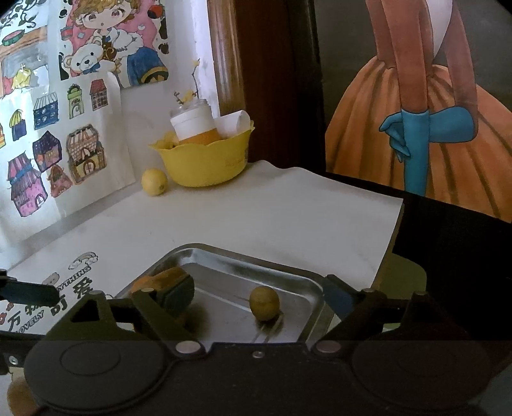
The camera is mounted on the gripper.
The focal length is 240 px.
<question>On the screen, to get to the small yellow-green fruit @ (264,302), which vertical direction does the lemon need to take?
A. down B. up</question>
<answer>A</answer>
<question>Moving the tray @ (256,261) toward the lemon: is that a move to the left or to the right in this view?
A. left B. right</question>
<answer>A</answer>
<question>Going by the picture alone, is the tray @ (256,261) up or down from the lemon? Choose one.
A. down B. up</question>
<answer>A</answer>
<question>Using the small yellow-green fruit @ (264,302) as the anchor, which vertical direction in the image is the yellow bowl @ (205,163)? Choose up or down.
A. down B. up</question>
<answer>B</answer>
<question>What is the depth of the lemon relative to the tray @ (256,261), as seen from the camera: farther or closer?
A. farther B. closer</question>
<answer>A</answer>
<question>Depth from the camera, the yellow bowl @ (205,163) as reference: is the small yellow-green fruit @ (264,302) farther or closer?
A. closer B. farther</question>
<answer>A</answer>
